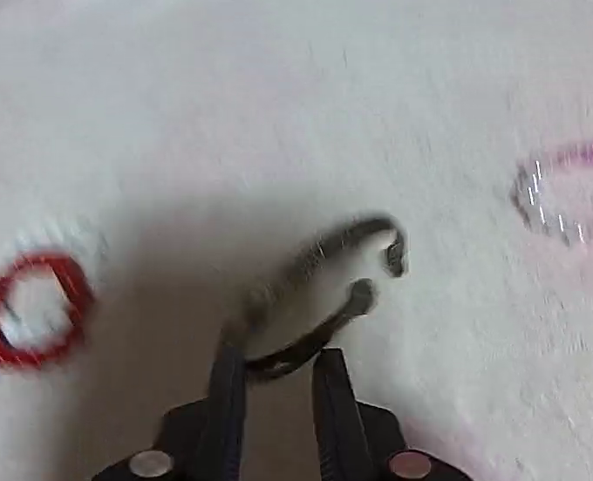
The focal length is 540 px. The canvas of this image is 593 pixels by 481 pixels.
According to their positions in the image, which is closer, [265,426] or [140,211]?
[265,426]

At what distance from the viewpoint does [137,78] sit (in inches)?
10.54

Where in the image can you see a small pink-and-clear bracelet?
(583, 193)

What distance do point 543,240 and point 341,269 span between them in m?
0.072

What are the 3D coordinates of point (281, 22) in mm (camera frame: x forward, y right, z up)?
(275, -8, 119)

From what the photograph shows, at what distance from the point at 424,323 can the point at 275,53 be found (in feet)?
0.526

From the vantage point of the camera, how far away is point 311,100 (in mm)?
233

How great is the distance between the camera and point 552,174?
189mm

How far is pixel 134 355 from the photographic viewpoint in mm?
175

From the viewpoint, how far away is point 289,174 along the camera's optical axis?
8.26 inches

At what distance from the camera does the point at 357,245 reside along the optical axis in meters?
0.186

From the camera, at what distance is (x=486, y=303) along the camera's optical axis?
16.5cm

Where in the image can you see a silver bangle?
(326,288)

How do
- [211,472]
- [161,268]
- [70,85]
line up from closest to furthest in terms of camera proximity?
[211,472] < [161,268] < [70,85]

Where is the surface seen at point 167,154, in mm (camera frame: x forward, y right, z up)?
(229, -56, 38)

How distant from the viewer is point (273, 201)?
0.203 m

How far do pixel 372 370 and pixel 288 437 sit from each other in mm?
32

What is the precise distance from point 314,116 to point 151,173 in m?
0.075

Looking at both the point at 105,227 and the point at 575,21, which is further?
the point at 575,21
